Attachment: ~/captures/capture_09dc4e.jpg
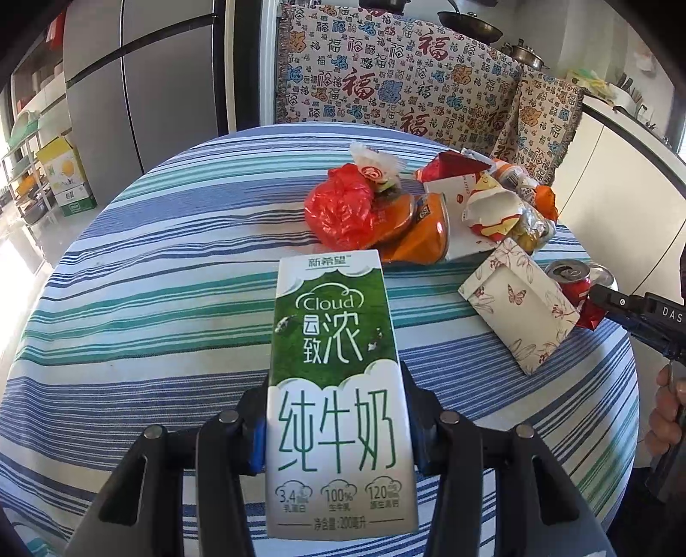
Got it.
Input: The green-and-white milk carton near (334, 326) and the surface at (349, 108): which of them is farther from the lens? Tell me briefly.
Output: That would be the surface at (349, 108).
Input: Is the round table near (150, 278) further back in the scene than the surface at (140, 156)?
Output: no
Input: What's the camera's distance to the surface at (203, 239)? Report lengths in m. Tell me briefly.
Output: Close to 0.183 meters.
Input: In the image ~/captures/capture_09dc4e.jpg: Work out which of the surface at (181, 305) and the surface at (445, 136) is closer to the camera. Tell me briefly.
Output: That's the surface at (181, 305).
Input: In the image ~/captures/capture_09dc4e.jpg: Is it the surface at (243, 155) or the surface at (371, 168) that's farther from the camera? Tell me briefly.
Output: The surface at (243, 155), by depth.
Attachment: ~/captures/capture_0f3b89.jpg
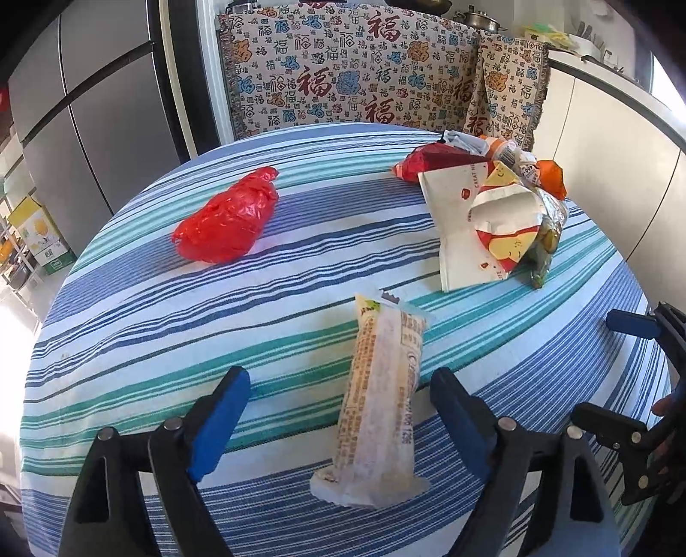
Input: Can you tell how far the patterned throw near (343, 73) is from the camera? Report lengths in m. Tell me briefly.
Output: Estimated at 0.665 meters.
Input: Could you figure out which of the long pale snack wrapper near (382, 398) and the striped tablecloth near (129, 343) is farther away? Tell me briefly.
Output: The striped tablecloth, I'd say.
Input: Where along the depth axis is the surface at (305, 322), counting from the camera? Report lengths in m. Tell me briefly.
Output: Roughly 0.139 meters.
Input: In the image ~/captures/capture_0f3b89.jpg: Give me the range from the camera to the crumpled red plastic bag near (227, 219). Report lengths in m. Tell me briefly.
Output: I'd say 0.146 meters.
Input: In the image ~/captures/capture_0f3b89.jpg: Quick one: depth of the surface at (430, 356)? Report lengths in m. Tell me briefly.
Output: Maybe 0.125 meters.
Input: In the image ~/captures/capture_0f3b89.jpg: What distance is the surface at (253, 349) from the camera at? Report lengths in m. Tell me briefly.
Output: Maybe 0.129 meters.
